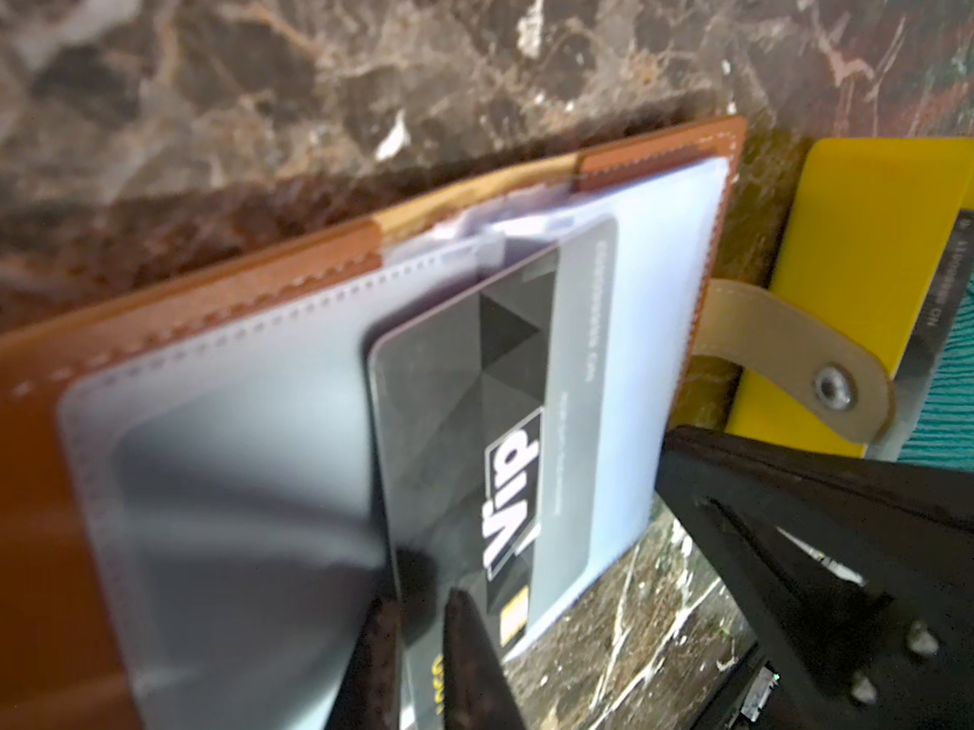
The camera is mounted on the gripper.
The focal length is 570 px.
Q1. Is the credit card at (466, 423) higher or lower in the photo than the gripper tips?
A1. Higher.

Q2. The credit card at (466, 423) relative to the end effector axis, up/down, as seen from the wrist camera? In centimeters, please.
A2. 3.2 cm up.

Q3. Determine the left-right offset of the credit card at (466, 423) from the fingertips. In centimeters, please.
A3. 0.8 cm right.

